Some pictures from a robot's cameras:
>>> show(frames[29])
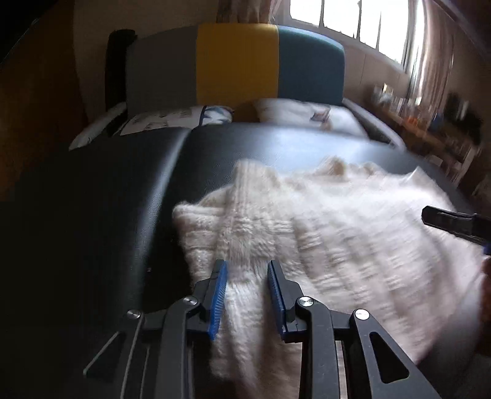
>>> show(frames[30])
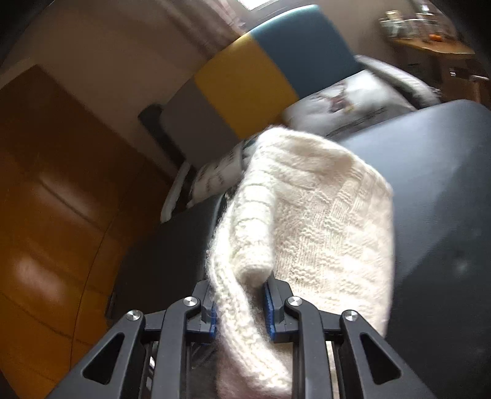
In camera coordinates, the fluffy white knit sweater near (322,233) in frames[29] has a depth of 15 cm.
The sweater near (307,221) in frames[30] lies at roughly 15 cm from the camera.
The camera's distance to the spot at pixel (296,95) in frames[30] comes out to 74 cm.
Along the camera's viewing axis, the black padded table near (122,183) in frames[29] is 24 cm out.
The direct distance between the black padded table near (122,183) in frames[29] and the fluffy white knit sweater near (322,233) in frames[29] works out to 27 cm.
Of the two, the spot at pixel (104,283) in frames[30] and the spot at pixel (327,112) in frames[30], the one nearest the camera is the spot at pixel (327,112) in frames[30].
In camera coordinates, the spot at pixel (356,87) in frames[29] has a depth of 94 cm.
